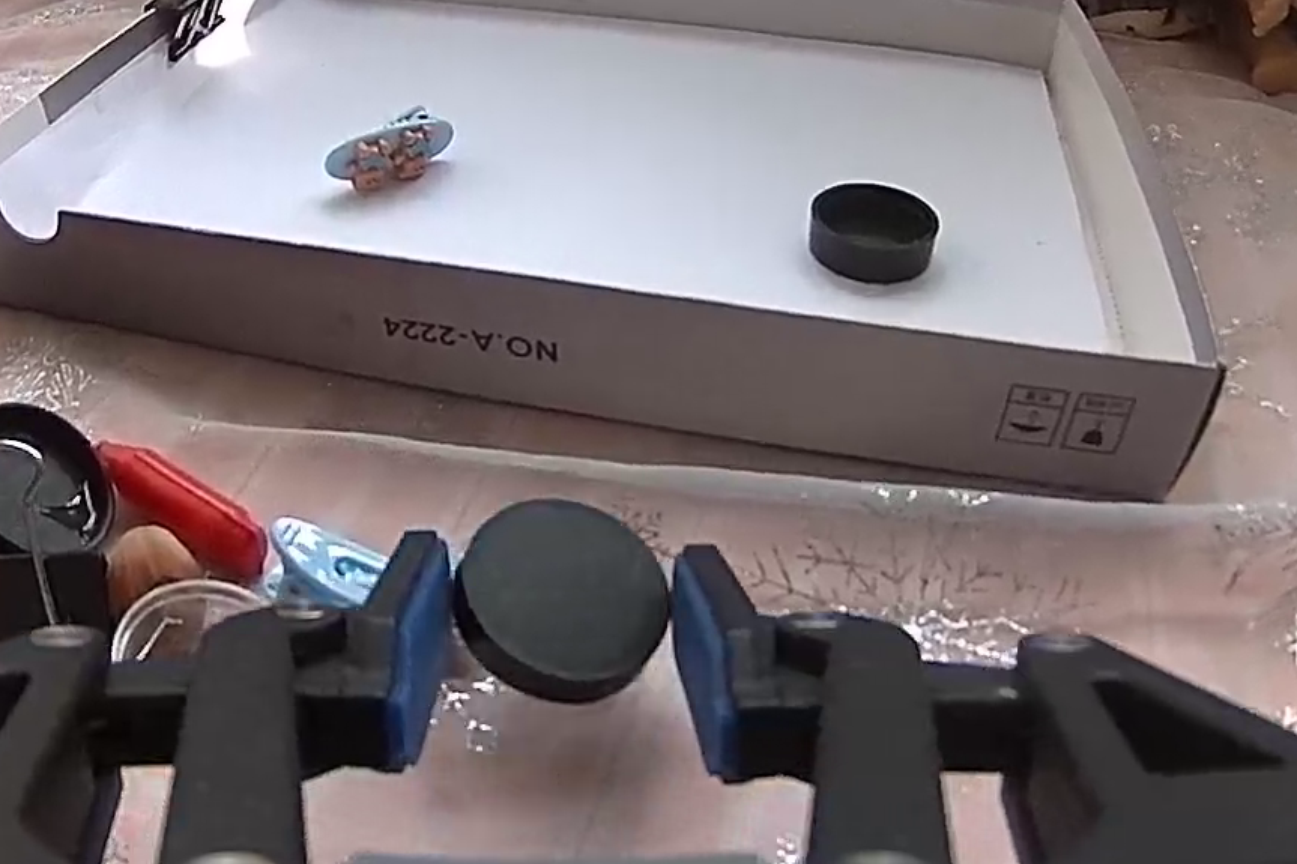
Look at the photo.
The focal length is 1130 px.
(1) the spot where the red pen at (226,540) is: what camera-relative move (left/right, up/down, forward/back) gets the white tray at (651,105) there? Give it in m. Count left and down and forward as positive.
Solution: (+0.089, +0.104, -0.168)
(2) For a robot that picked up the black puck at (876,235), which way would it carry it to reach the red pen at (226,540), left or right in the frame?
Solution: left
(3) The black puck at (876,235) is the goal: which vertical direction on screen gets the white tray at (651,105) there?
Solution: down
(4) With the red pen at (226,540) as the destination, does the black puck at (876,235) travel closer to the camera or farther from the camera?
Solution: closer
